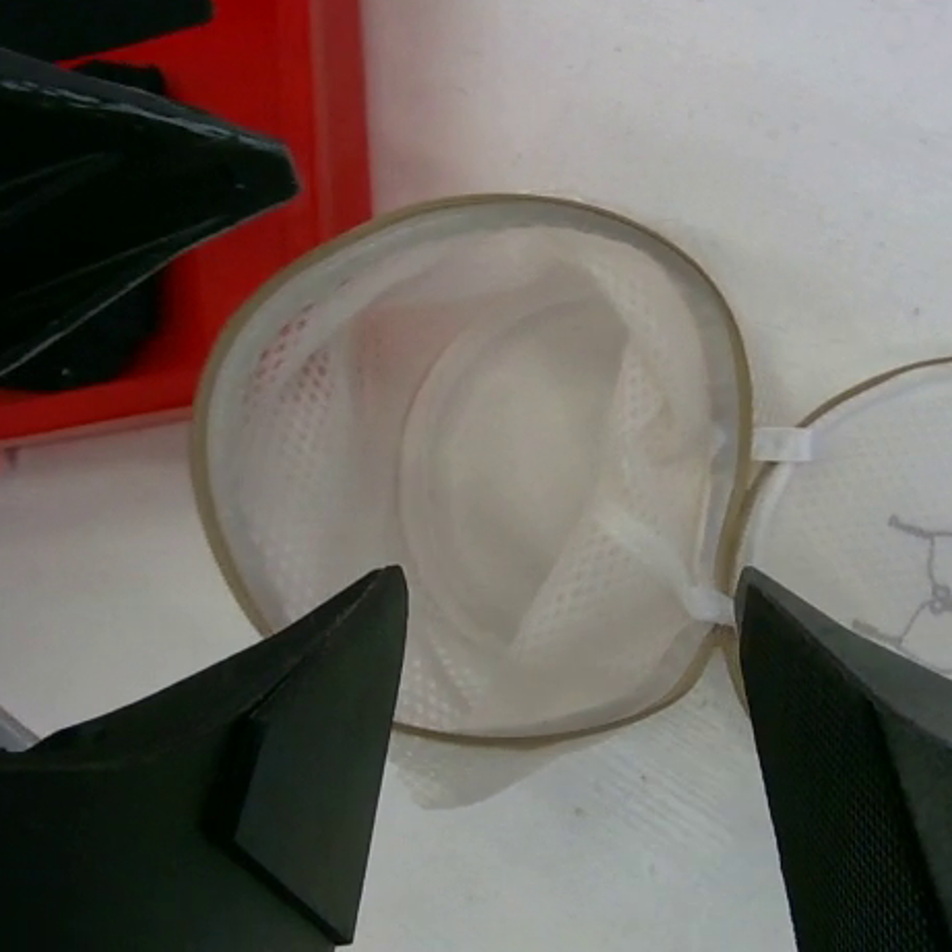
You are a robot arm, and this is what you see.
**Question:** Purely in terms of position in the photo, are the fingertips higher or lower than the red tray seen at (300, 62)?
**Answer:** lower

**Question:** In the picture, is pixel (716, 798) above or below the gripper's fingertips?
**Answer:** below

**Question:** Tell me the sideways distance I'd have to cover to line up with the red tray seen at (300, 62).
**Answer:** 9 centimetres to the left

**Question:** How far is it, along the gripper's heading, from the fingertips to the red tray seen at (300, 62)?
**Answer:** 21 centimetres

